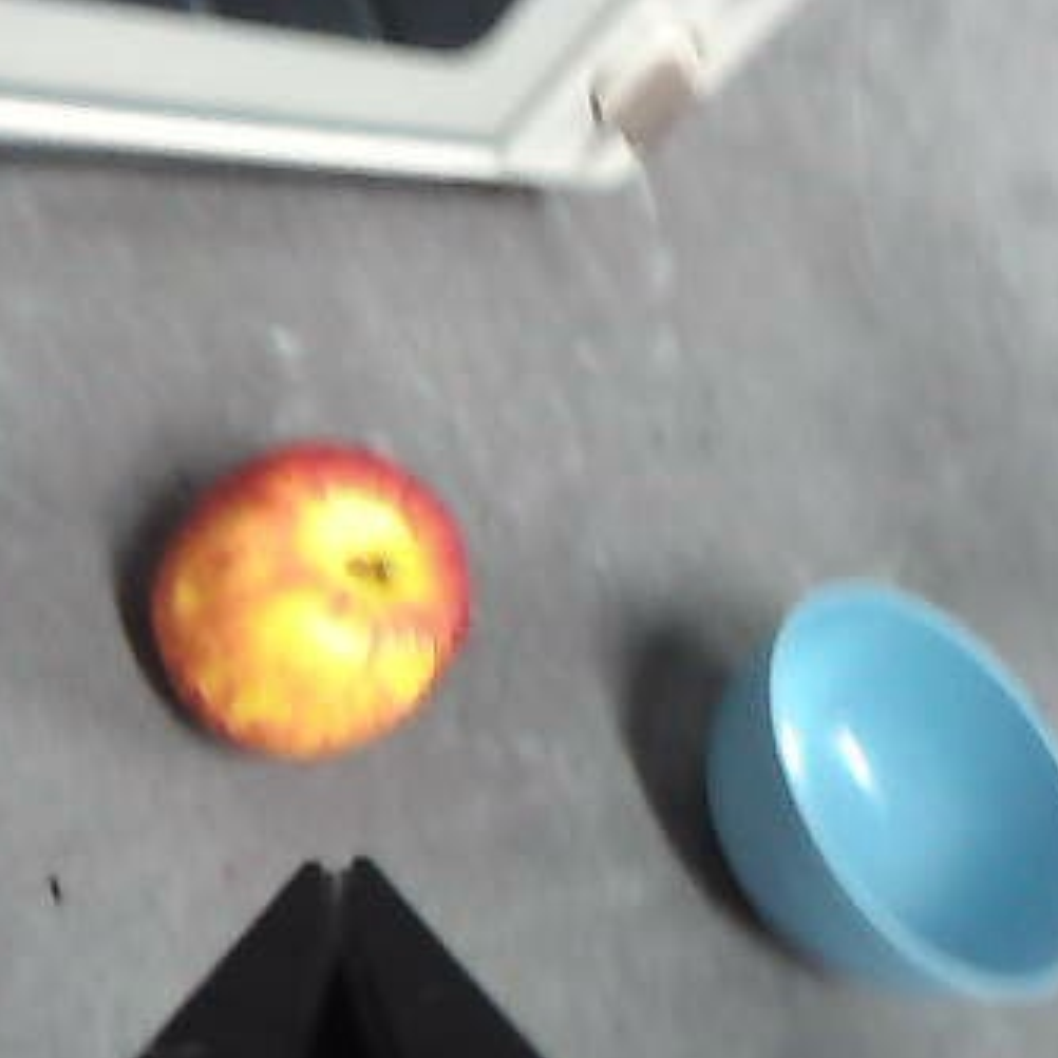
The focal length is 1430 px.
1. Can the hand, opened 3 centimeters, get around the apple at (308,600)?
No
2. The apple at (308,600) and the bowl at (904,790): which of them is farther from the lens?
The bowl
